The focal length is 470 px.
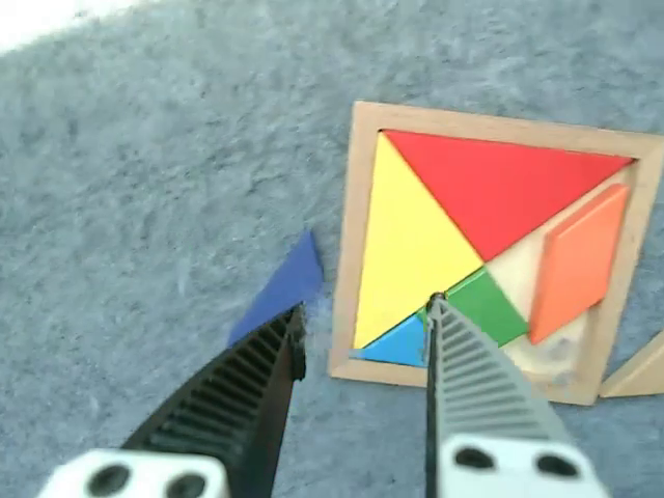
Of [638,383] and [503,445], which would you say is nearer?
[503,445]

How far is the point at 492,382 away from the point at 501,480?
0.086 ft

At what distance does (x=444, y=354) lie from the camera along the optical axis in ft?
0.341

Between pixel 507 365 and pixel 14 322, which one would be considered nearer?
pixel 507 365

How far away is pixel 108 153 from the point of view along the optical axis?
0.631 feet

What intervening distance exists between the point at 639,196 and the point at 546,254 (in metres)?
0.045

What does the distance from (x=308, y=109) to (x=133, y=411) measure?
0.160 m

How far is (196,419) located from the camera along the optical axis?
8.9 cm

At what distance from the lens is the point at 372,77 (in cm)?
18.5

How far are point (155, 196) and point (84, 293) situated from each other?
0.055 m

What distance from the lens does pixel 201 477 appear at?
2.85 inches

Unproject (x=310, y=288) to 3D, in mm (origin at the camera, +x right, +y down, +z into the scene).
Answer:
(-10, 16, 204)

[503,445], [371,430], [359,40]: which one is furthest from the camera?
[371,430]

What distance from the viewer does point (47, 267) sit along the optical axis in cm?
20.5

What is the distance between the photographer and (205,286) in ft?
0.675

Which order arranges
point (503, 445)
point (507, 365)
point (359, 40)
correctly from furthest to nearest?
point (359, 40) → point (507, 365) → point (503, 445)

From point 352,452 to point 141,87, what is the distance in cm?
18.6

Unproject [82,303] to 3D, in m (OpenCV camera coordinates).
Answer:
(-0.112, 0.022, 0.209)

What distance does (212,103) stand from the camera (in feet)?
0.615

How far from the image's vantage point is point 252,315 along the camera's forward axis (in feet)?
0.680

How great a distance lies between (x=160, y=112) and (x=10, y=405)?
0.515 ft

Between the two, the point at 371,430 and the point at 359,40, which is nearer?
the point at 359,40

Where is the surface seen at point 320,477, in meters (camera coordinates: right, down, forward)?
(-0.007, 0.109, 0.228)
